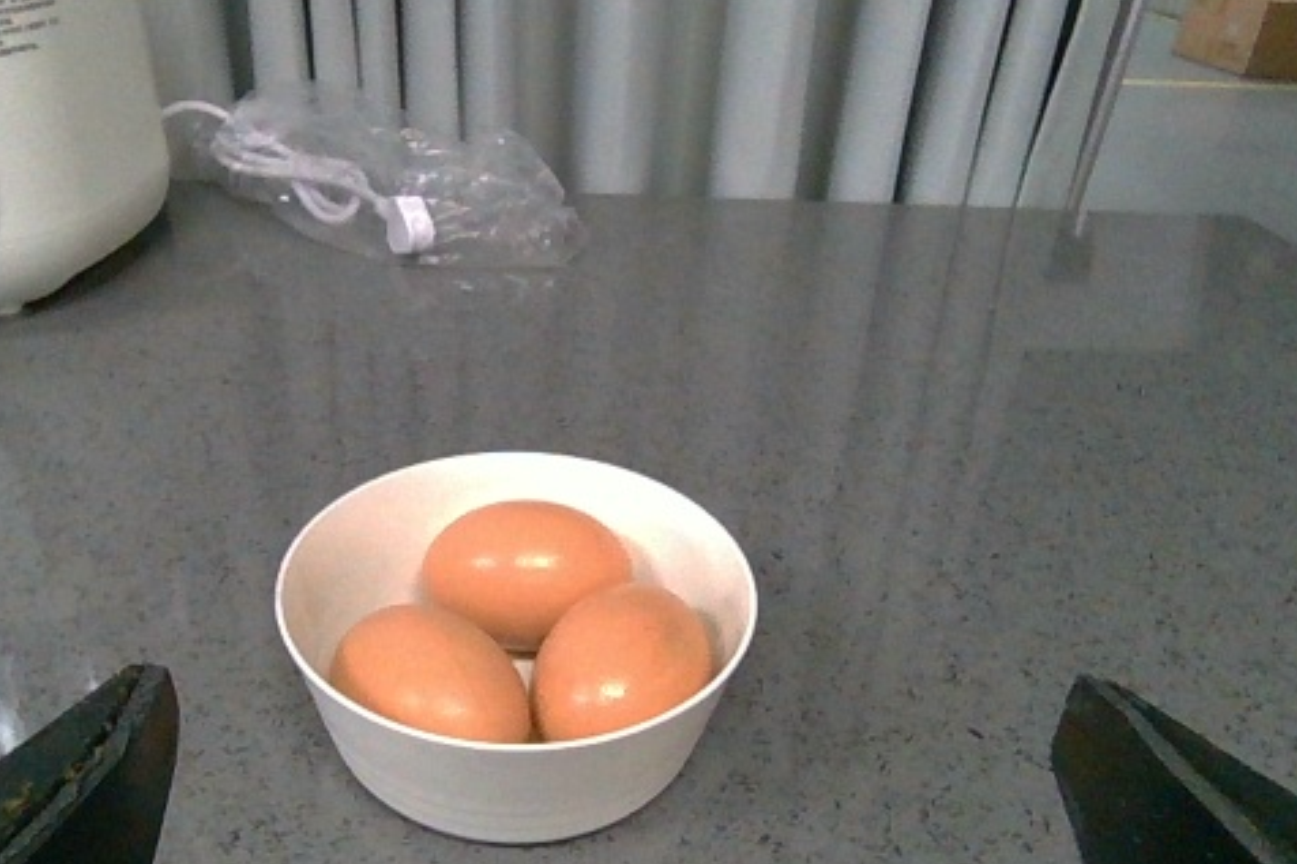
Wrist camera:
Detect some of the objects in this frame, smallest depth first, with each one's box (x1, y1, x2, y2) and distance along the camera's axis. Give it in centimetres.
1. brown egg: [327, 605, 531, 744]; 25.0 cm
2. brown egg: [531, 583, 714, 741]; 25.2 cm
3. brown egg: [420, 502, 632, 651]; 29.1 cm
4. white bowl: [275, 452, 757, 842]; 30.0 cm
5. clear plastic bag: [166, 82, 583, 267]; 65.0 cm
6. white power cable: [163, 101, 395, 226]; 67.3 cm

